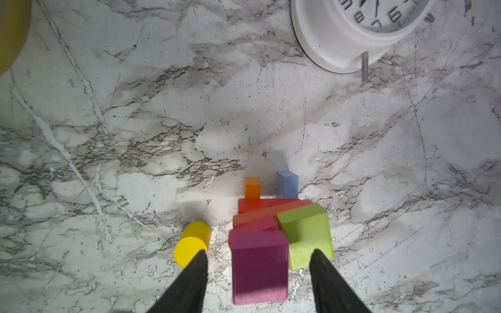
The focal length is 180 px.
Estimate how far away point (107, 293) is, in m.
0.185
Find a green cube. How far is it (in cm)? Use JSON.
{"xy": [305, 226], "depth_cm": 10.7}
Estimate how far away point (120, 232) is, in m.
0.180
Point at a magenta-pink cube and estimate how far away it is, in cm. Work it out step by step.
Position in the image: (260, 249)
Endpoints: (232, 268), (288, 266)
Apparent size = sqrt((288 - 232)^2 + (268 - 266)^2) = 56 px
Actual size: about 2.9 cm
Distance from the camera = focal length * actual size / apparent size = 180 * 2.9 / 56 = 9.3 cm
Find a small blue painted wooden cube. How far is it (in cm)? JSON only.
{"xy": [287, 179], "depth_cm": 16.7}
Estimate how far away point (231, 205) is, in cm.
19.1
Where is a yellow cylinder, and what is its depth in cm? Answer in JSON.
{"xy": [195, 237], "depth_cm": 16.0}
